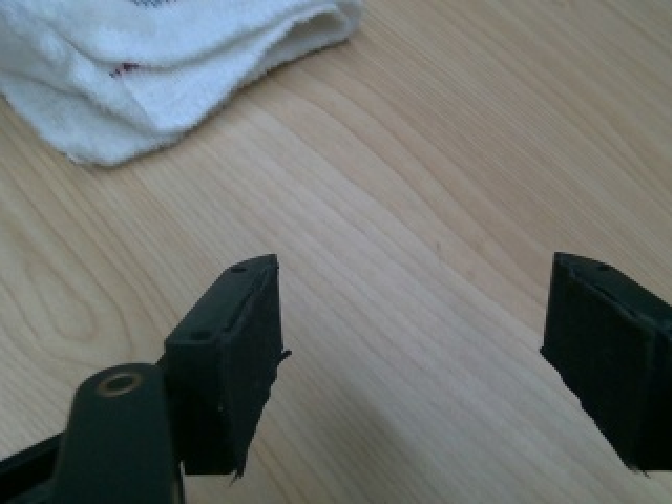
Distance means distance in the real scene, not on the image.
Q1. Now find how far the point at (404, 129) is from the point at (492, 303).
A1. around 83 mm

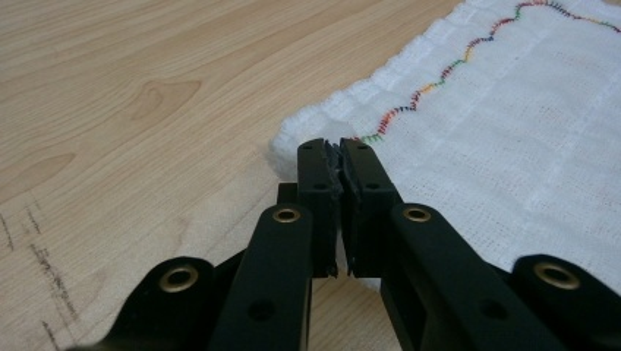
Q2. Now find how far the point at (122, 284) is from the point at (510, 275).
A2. around 119 mm

